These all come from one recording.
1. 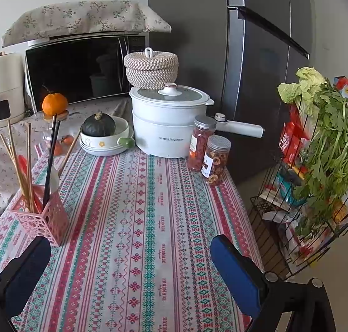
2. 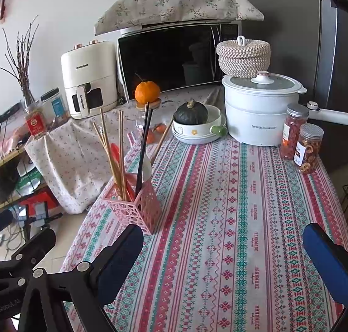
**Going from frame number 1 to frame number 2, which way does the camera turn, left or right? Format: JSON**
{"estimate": "left"}

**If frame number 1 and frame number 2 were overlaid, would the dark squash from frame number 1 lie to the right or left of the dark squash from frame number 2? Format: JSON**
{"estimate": "left"}

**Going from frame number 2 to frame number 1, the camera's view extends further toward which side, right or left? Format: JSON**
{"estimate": "right"}

